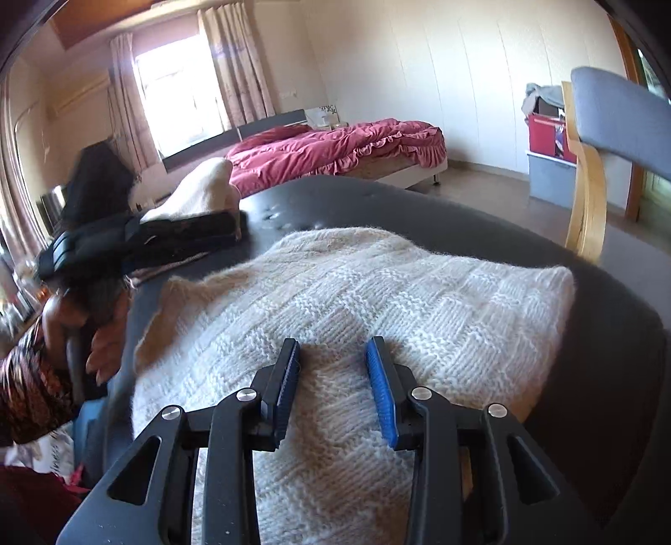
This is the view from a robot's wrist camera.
Question: Where along the depth axis is the black padded table near [440, 210], counting from the camera? (Unit: cm)
Answer: 35.4

Question: Quick one: how much further out is the red cover near [336, 147] than the fluffy white knitted sweater near [378, 302]? (Unit: cm)
Answer: 105.2

Question: distance from camera to point [313, 430]? (Unit: cm)
Answer: 9.7

Question: Give the depth of point [440, 383] relative to the camera. (Unit: cm)
Answer: 9.8

Question: Is point [528, 167] more than 100 cm from where the picture was taken?
Answer: Yep.

Question: Length of the straight line joining the black padded table near [440, 210] and point [284, 84]? (Unit: cm)
Answer: 349.3

